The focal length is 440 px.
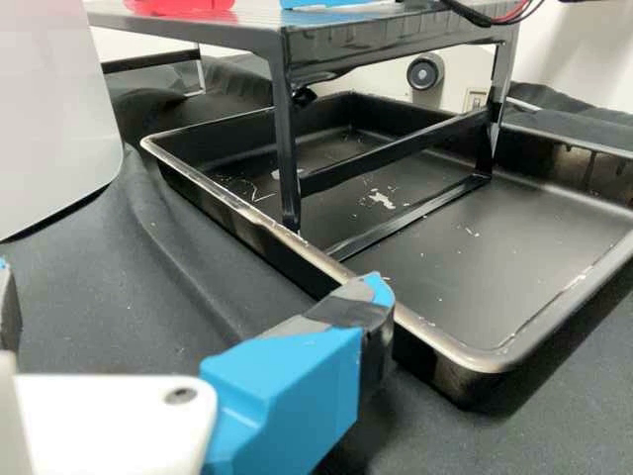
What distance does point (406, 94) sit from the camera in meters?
0.566

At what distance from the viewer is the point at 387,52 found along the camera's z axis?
0.887 ft

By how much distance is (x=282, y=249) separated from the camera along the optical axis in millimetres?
281

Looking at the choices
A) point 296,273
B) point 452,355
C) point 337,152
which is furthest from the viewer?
point 337,152

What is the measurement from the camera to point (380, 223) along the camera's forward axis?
36.8 centimetres

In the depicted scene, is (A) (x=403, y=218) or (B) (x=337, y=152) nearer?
(A) (x=403, y=218)

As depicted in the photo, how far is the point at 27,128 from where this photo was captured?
0.349 metres

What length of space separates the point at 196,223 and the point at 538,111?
478 millimetres

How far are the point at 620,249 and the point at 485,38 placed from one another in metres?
0.188

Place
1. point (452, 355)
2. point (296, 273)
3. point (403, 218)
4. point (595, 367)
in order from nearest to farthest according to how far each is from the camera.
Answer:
point (452, 355) → point (595, 367) → point (296, 273) → point (403, 218)

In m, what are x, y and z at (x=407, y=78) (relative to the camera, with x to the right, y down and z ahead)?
(0.116, -0.198, 0.550)

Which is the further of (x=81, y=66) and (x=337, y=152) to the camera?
(x=337, y=152)

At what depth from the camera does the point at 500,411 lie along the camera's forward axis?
21.2cm

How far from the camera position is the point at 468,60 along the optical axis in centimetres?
53.6

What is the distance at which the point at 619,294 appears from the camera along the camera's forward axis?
0.920 feet

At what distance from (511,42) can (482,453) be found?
1.057 ft

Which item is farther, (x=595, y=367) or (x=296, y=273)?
(x=296, y=273)

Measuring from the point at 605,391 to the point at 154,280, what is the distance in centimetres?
27.1

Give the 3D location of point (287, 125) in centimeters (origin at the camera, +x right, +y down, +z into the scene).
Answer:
(-1.5, -6.2, 24.1)

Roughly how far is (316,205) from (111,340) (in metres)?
0.205

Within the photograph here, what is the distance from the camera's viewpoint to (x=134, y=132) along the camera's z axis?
580 millimetres

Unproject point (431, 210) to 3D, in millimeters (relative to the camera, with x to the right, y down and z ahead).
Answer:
(100, -25, 379)

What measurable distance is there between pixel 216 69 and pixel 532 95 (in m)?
0.529
